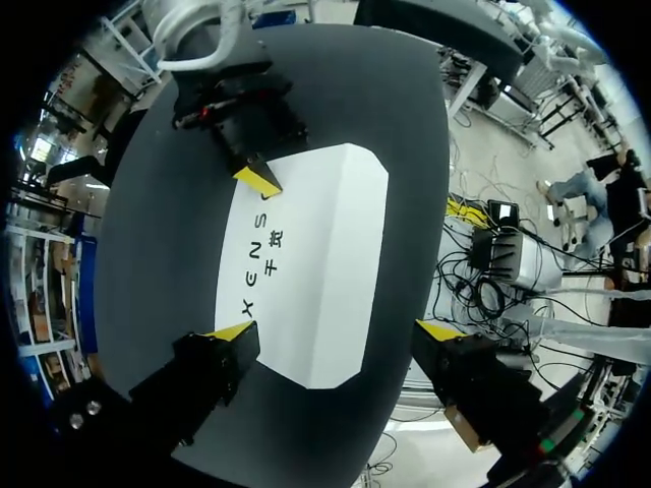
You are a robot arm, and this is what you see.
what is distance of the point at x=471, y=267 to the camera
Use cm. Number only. 87.3
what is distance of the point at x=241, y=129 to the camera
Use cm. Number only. 14.1
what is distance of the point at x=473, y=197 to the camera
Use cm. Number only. 100.2
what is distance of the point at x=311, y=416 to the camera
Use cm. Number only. 23.2
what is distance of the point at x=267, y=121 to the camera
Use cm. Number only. 17.6
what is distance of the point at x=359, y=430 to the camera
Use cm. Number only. 22.7
